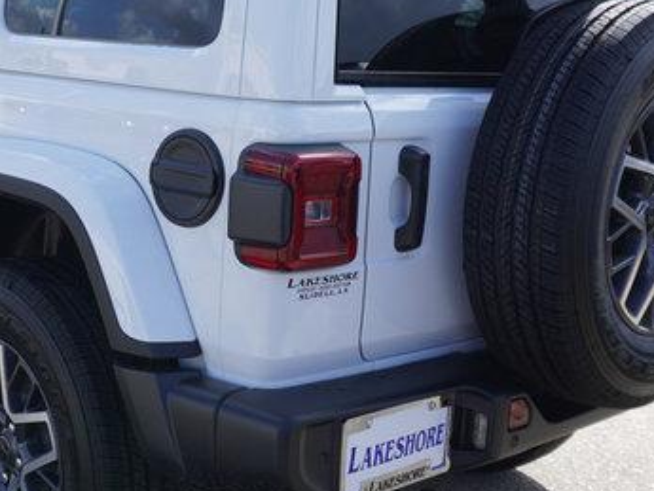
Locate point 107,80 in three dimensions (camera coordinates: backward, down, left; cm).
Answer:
(-264, -38, 51)

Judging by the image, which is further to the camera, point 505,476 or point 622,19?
point 505,476

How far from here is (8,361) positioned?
2.81 meters

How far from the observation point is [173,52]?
2.51 metres

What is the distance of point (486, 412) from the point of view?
105 inches

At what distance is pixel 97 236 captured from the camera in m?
2.48

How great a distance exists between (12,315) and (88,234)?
34cm

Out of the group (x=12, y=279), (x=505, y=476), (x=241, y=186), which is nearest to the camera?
(x=241, y=186)

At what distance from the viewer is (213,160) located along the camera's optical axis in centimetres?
239

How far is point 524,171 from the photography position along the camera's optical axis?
8.19 feet

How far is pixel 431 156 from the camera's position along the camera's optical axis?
2.60 m

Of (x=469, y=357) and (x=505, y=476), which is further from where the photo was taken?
(x=505, y=476)

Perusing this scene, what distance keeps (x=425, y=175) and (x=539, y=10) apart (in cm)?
66

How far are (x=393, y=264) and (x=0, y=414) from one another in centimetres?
106

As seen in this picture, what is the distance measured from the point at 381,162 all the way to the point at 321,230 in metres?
0.23

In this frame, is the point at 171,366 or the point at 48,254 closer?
the point at 171,366

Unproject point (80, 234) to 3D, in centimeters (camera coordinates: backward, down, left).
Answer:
(-252, -2, 54)

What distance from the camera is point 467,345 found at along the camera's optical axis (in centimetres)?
286

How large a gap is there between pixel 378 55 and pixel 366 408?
0.76 meters

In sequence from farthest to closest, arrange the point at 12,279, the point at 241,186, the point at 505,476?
the point at 505,476
the point at 12,279
the point at 241,186

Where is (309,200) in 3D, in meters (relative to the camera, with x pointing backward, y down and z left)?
(-2.34, -0.09, 0.04)

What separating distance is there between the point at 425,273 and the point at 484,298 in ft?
0.47

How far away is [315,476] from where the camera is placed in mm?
2383
